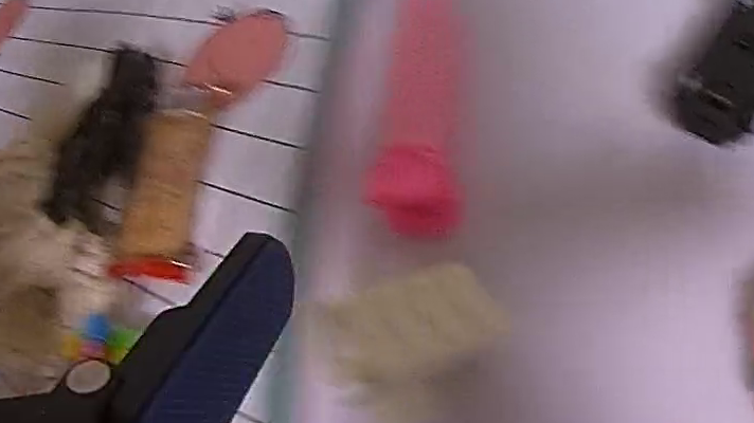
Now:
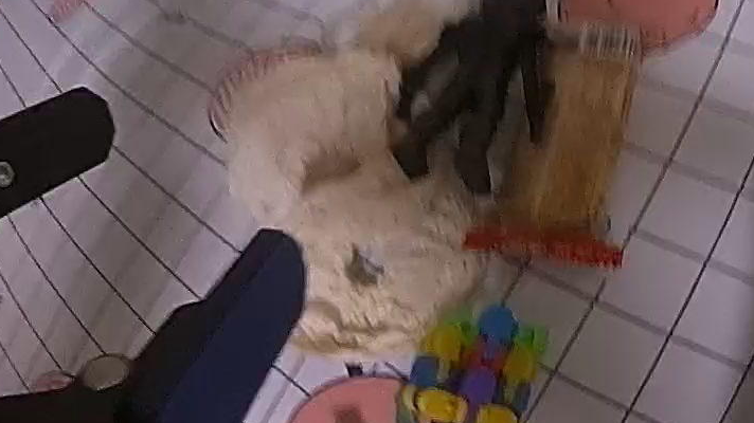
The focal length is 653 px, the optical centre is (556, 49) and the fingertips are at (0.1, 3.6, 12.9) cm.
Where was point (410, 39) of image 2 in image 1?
[63, 124]
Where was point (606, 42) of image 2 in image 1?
[176, 101]
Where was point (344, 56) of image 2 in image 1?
[35, 147]
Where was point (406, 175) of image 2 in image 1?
[54, 231]
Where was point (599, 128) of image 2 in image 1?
[167, 172]
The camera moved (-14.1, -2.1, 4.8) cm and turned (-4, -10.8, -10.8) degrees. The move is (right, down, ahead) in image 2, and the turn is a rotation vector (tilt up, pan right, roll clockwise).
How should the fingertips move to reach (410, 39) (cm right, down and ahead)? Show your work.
Match in image 1: (63, 124)
Lens distortion: too large to triangulate
Estimated depth ≈ 25.7 cm
Right of the camera ≈ -5.9 cm
Down from the camera ≈ -0.4 cm
From the fingertips = (right, down, depth) - fingertips = (-5.9, -0.4, 25.7) - (0.1, 3.6, 12.9) = (-6.0, -4.0, 12.8) cm
Between the fingers? no
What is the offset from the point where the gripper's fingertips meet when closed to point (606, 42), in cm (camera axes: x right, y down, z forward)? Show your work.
Match in image 1: (176, 101)
Lens distortion: too large to triangulate
Estimated depth ≈ 24.6 cm
Right of the camera = (x - centre x) × depth / focal length = (606 - 556) × 24.6 / 653 = 1.9 cm
Down from the camera = (y - centre y) × depth / focal length = (42 - 49) × 24.6 / 653 = -0.3 cm
From the fingertips = (right, down, depth) - fingertips = (1.9, -0.3, 24.6) - (0.1, 3.6, 12.9) = (1.8, -3.9, 11.7) cm
Between the fingers? no
